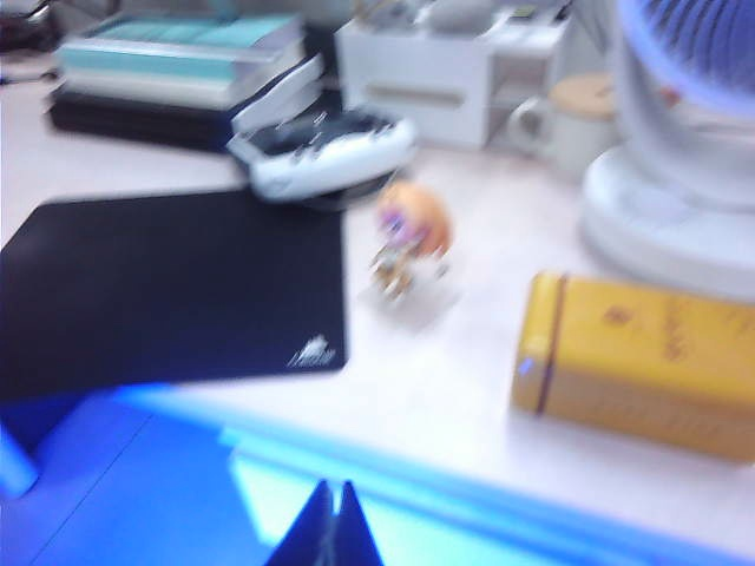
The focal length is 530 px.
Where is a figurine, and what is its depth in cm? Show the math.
Location: (415, 223)
Endpoints: (407, 289), (418, 186)
Apparent size = √((418 - 407)² + (289 - 186)²) = 104 px
True size ≈ 7.6 cm
Distance from the camera = focal length · true size / apparent size = 530 · 7.6 / 104 = 38.7 cm
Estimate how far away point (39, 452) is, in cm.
121.9
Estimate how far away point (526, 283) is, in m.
0.435
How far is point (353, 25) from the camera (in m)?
0.604
